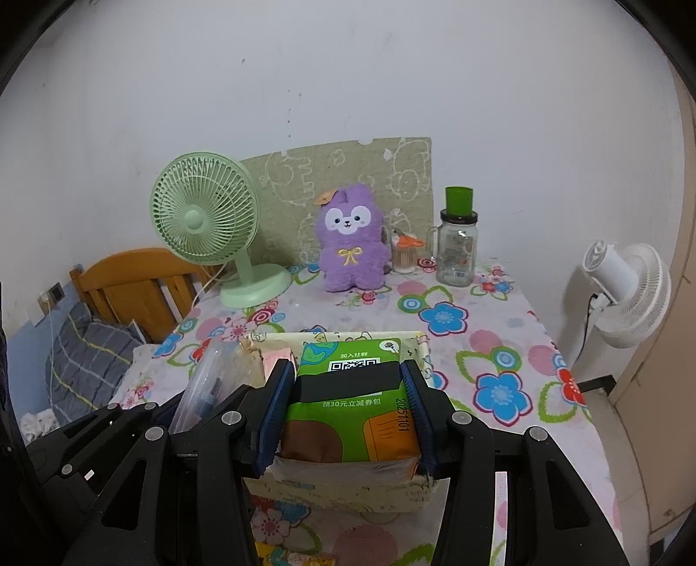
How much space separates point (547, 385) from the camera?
26.8cm

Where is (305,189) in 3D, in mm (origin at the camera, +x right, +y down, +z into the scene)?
(-93, -249, 574)

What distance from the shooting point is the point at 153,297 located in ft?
2.503

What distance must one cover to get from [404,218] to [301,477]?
1.902 feet

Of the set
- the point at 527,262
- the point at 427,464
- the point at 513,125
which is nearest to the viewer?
the point at 427,464

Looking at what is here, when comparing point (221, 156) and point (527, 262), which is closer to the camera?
point (221, 156)

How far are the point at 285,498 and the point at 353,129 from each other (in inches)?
24.45

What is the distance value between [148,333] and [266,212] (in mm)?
740

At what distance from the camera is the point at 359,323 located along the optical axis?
1.462 feet

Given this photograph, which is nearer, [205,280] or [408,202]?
[408,202]

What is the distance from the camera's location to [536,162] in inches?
17.82

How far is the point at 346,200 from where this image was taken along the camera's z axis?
53.6 centimetres

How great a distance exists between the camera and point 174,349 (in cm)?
43.7

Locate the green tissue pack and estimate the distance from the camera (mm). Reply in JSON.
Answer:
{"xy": [353, 405], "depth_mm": 96}

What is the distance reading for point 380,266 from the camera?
0.518m

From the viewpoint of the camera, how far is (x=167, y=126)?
19.06 inches

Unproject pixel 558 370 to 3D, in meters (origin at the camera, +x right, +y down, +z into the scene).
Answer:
(0.303, 0.102, 0.283)

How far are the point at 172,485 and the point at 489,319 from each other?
1.492 feet
